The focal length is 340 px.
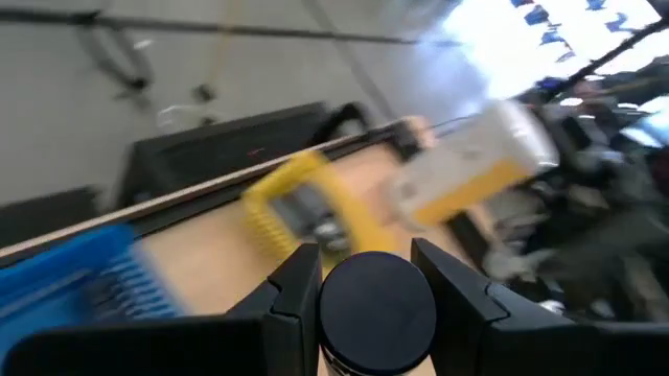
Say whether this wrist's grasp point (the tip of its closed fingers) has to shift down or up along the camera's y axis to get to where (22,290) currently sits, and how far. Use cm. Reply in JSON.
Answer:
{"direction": "down", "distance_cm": 4.1}

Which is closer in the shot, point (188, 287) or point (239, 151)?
point (188, 287)

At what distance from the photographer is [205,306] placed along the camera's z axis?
29.6 cm

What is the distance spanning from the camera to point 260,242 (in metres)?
0.352

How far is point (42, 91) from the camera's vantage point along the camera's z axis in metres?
1.105

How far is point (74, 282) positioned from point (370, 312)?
0.817 ft

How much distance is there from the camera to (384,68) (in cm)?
287.5

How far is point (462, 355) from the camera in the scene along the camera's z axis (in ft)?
0.239

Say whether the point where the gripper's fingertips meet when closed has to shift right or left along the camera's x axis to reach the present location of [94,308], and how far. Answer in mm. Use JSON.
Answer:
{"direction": "left", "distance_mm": 182}

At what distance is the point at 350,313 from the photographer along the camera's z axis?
0.077 m

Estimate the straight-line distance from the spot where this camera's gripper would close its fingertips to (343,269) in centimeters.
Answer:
2.9

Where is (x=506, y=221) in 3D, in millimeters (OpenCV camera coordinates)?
(363, 65, 724)

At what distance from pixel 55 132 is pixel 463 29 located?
4.643m

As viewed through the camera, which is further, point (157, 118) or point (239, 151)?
point (157, 118)

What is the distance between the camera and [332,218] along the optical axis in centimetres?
38.3

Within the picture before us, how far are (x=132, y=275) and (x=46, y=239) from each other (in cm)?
6.7

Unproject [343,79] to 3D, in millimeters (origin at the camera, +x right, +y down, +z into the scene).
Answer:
(44, -786, 2378)

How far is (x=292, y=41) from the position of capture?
86.99 inches

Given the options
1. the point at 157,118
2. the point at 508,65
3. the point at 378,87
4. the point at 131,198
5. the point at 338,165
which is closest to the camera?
the point at 338,165

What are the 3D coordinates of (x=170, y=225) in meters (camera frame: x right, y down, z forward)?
(-0.150, 0.030, 0.305)

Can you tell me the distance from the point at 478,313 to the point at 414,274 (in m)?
0.019

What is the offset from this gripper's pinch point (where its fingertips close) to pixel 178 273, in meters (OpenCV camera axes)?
(-0.149, 0.052, 0.185)

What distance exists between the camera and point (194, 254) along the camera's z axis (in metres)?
0.312

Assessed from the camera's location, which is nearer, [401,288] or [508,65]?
[401,288]

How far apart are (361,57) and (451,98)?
1271 mm

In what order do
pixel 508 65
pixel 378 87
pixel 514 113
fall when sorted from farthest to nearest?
pixel 508 65 > pixel 378 87 > pixel 514 113

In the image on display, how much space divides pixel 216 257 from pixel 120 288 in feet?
0.298
